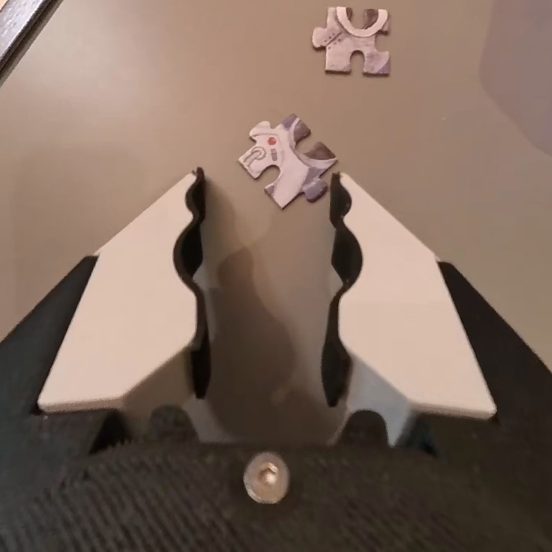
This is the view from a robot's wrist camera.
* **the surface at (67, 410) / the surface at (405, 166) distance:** 0.139 m
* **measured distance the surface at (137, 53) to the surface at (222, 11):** 0.042 m
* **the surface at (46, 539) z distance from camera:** 0.050 m
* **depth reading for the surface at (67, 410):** 0.065 m
